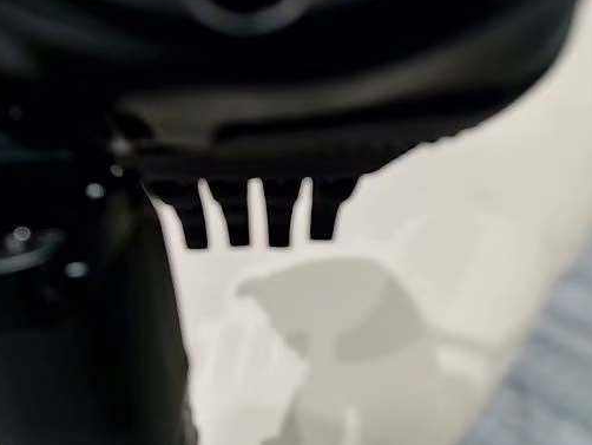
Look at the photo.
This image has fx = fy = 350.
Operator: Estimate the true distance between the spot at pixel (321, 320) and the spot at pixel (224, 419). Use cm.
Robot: 10.0 cm
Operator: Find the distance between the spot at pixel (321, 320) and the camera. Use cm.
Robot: 26.2 cm
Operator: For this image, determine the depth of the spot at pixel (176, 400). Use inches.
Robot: 3.7 in
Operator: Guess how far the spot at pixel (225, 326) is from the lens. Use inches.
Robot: 11.0 in
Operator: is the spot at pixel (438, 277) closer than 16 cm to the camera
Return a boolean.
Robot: false
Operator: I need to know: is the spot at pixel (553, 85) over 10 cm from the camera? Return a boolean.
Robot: true
